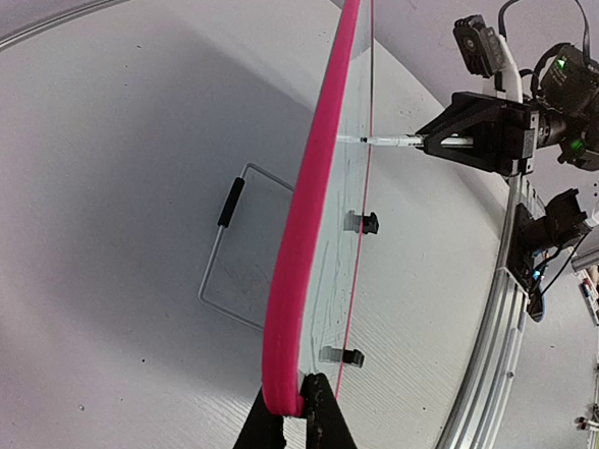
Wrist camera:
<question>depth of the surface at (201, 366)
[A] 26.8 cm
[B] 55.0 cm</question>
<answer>A</answer>
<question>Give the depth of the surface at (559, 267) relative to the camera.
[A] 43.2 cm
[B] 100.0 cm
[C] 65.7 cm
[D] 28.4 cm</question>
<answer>C</answer>
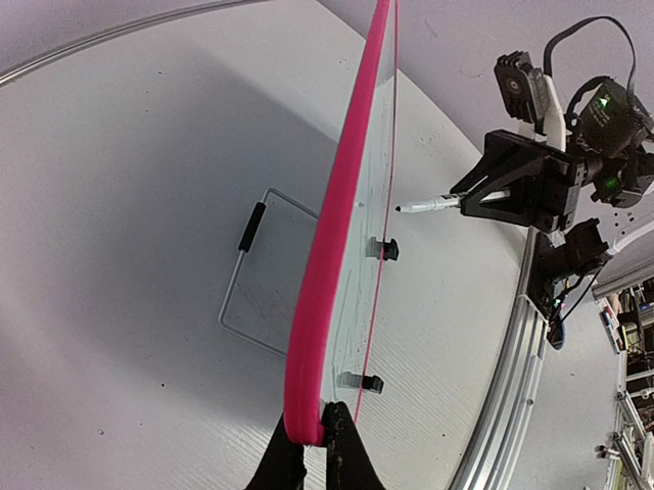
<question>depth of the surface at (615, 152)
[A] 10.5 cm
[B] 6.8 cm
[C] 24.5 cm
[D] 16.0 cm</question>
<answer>C</answer>
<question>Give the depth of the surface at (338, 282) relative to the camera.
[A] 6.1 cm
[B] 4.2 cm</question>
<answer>A</answer>
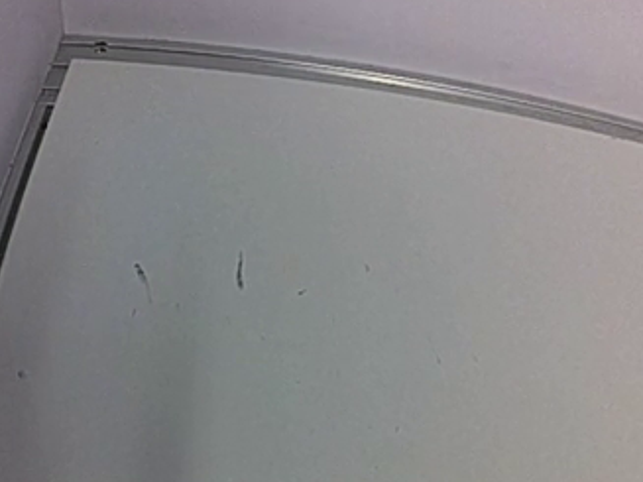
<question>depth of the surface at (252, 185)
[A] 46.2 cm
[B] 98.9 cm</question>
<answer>A</answer>
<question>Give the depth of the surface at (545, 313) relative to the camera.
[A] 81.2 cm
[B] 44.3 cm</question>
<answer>B</answer>
